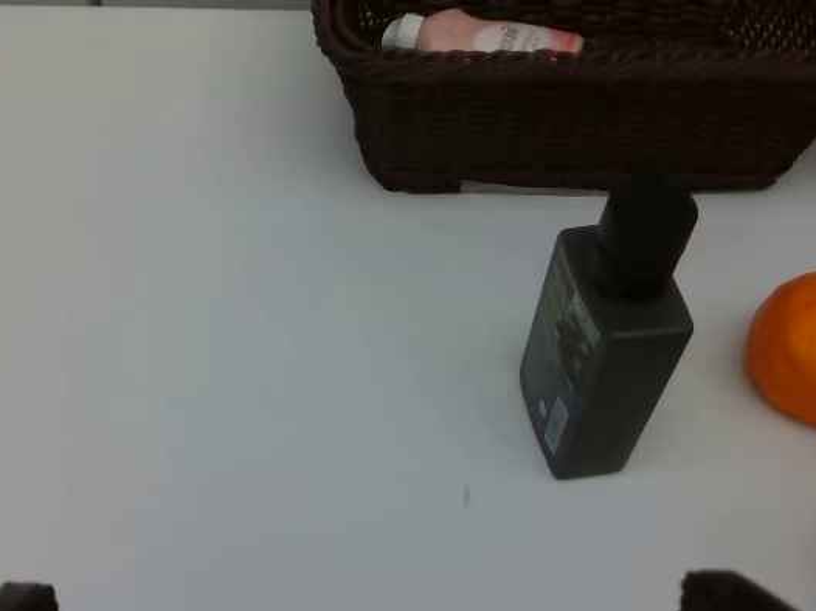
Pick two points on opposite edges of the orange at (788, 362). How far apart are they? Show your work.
Real span ≈ 6.2 cm
Edges: (788, 284), (788, 414)
Span in pixels = 414 - 284 = 130 px
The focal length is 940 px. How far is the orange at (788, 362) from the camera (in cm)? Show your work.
Depth = focal length × real span / span in pixels = 940 × 6.2 / 130 = 44.8 cm
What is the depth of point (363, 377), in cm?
47.2
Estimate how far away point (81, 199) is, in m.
0.556
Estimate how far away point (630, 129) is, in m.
0.497
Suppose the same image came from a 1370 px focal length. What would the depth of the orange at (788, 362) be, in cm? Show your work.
Depth = focal length × real span / span in pixels = 1370 × 6.2 / 130 = 65.3 cm
